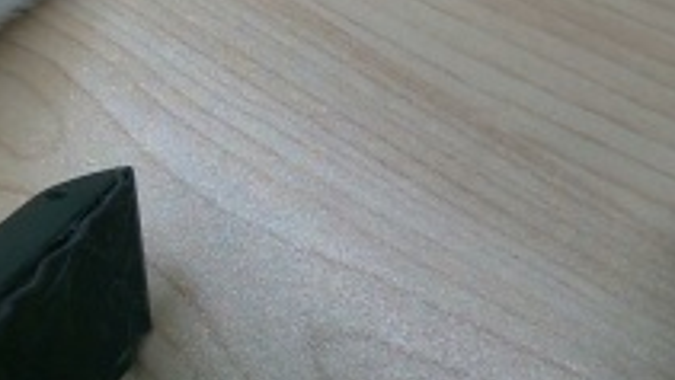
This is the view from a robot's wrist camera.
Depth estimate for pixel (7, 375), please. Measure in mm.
Close to 62 mm.
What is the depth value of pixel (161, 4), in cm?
About 12.6 cm.
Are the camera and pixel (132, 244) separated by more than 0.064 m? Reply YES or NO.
YES
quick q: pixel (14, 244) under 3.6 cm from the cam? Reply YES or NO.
NO
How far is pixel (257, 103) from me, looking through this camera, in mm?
116 mm, roughly.
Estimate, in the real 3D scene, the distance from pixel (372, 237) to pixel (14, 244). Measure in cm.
About 5.0 cm, straight-line.
